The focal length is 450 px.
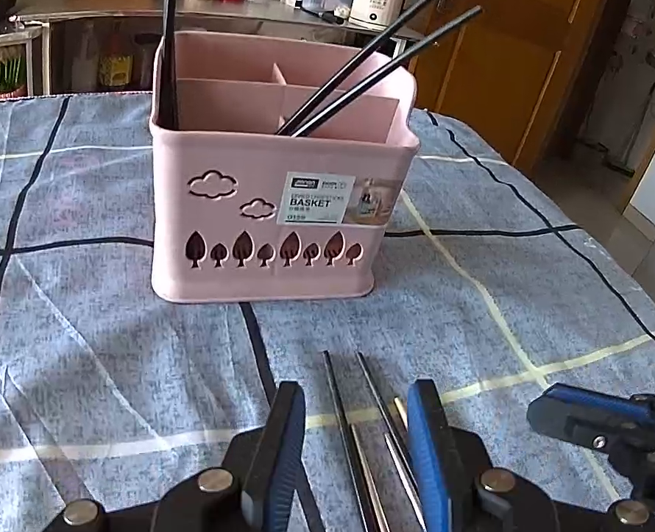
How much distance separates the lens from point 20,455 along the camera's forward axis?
0.160 m

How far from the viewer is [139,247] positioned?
0.289 m

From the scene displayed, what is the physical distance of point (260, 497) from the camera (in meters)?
0.074

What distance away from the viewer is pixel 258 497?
7.4 cm

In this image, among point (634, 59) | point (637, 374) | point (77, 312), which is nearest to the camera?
point (77, 312)

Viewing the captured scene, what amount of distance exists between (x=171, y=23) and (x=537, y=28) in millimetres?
1671

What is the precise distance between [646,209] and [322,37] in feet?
7.574

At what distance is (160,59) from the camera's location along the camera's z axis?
207 mm

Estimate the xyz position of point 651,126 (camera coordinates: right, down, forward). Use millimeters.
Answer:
(2804, -1246, 3080)

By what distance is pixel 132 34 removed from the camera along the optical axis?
1.218 meters

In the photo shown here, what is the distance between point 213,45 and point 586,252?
0.393 meters

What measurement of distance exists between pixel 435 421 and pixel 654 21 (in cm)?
408.5

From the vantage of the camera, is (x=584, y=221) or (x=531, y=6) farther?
(x=584, y=221)

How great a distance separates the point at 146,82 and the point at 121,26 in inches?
8.60

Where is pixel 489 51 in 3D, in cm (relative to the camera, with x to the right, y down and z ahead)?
(57.1, -77.7, 142.4)

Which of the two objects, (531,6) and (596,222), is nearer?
(531,6)

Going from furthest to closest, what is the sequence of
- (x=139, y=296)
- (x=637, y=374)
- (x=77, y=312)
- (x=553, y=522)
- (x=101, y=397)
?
(x=637, y=374)
(x=139, y=296)
(x=77, y=312)
(x=101, y=397)
(x=553, y=522)

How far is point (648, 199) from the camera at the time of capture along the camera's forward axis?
7.714ft

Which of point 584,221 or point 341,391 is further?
point 584,221

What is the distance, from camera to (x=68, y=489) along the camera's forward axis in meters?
0.157

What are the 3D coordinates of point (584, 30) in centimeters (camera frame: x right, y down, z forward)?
(104.2, -98.5, 146.4)

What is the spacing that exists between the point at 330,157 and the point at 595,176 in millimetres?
3490

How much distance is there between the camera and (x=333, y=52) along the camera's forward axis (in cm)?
28.0
